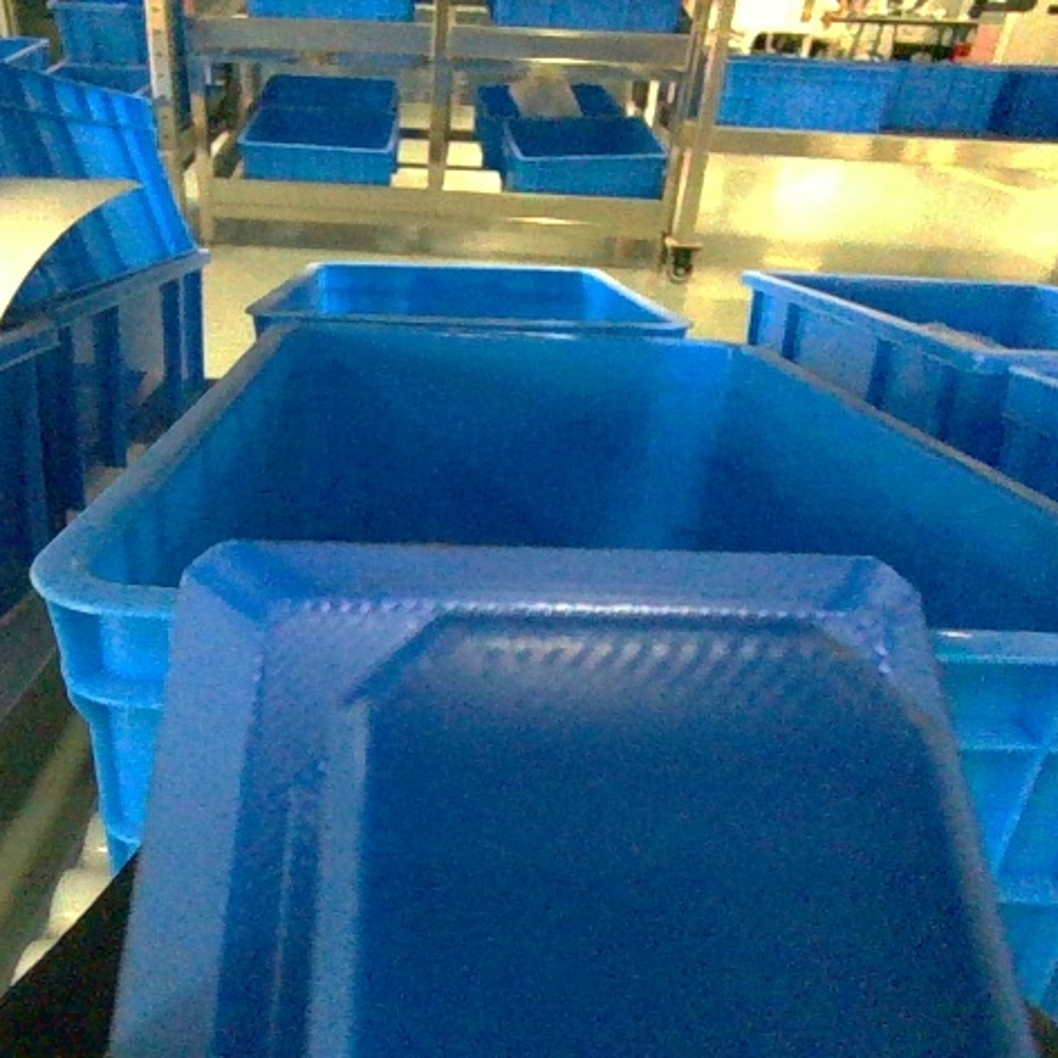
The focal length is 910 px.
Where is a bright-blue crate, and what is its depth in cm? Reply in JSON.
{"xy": [467, 297], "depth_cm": 101.3}
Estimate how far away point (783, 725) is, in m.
0.07
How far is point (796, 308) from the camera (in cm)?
86.8
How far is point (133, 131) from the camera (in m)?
0.86
